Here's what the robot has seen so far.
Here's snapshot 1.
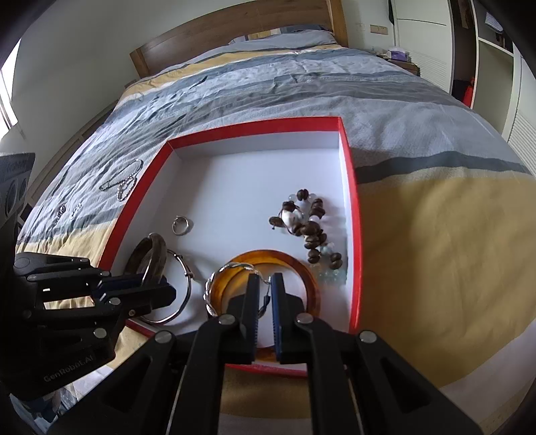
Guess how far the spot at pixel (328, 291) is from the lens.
Roughly 12.4 centimetres.
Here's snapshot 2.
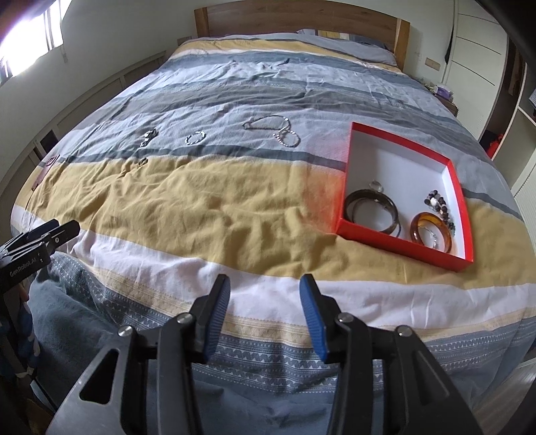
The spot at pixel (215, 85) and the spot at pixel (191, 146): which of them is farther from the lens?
The spot at pixel (215, 85) lies farther out.
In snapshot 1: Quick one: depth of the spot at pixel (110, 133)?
Looks like 63.3 centimetres.
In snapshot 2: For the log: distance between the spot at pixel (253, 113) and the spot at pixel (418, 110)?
I'd say 55.8 centimetres.
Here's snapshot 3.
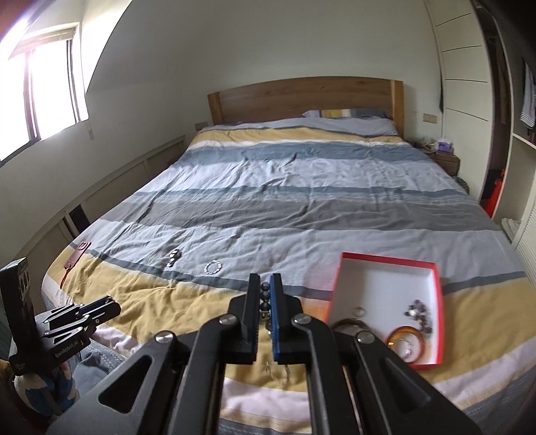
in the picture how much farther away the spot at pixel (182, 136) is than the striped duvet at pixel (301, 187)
It's 137.0 centimetres farther away.
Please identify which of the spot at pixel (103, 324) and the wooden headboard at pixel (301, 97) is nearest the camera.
It looks like the spot at pixel (103, 324) is nearer.
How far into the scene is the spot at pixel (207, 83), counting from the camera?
Looks like 168.6 centimetres.
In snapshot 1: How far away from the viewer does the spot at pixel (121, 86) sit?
That's 137.1 centimetres.
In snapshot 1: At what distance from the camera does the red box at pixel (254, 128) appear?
19.8 centimetres from the camera.
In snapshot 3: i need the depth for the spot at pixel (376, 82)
The depth is 126.7 centimetres.
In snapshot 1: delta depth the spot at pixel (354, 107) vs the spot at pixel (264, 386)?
Approximately 15.5 centimetres.
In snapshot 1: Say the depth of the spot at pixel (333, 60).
That's 56.6 centimetres.
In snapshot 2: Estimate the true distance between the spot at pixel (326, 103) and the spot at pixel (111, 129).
Around 60.3 centimetres.
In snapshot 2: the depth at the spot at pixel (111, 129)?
Maybe 43.3 centimetres.
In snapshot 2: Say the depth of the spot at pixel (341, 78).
58.9 centimetres, roughly.
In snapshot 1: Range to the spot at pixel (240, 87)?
It's about 46.2 centimetres away.
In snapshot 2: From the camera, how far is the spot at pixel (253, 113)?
Its depth is about 38.7 centimetres.
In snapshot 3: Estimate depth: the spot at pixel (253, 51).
Close to 141.2 centimetres.
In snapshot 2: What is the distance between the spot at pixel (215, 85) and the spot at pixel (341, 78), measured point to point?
It comes to 46.3 centimetres.
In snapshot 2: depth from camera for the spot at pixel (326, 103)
Around 42.4 centimetres.
